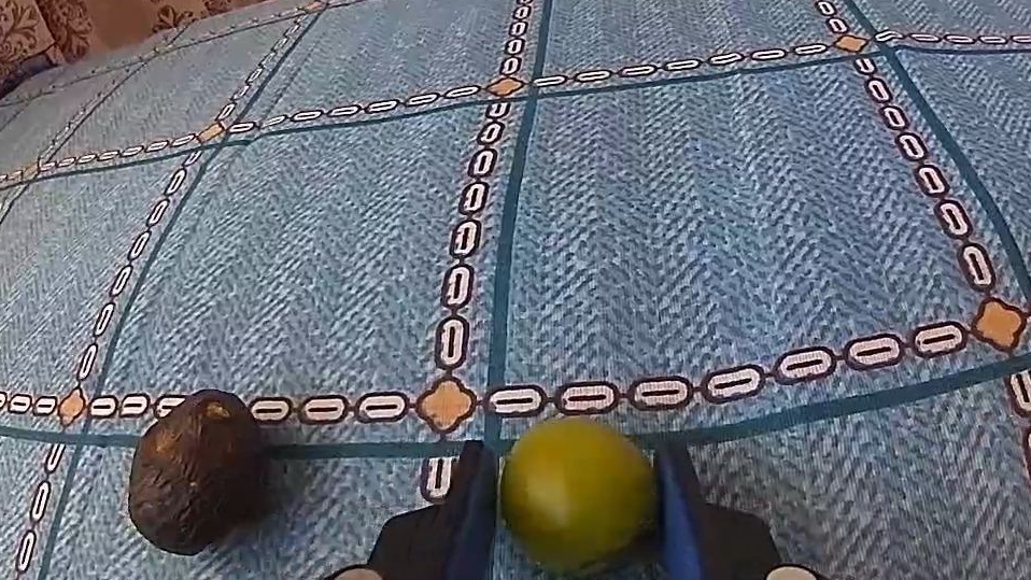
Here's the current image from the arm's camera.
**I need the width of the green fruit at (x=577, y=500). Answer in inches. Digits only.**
1.0

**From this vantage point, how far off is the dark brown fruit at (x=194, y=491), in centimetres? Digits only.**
11.2

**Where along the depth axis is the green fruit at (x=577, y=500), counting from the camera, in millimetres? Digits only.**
104

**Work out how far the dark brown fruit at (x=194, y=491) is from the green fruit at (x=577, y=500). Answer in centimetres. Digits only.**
7.6

